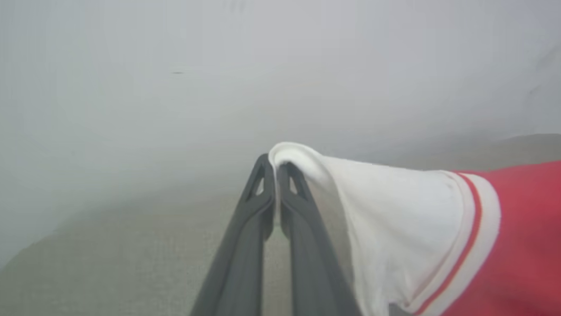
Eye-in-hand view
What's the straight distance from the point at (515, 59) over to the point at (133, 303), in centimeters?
77.3 cm.
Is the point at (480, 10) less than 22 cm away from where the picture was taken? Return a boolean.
False
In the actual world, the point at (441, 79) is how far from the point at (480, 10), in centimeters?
13.2 cm.
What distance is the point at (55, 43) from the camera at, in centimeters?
35.7 cm.
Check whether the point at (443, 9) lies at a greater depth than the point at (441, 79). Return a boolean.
False
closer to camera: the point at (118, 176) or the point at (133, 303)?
The point at (133, 303).
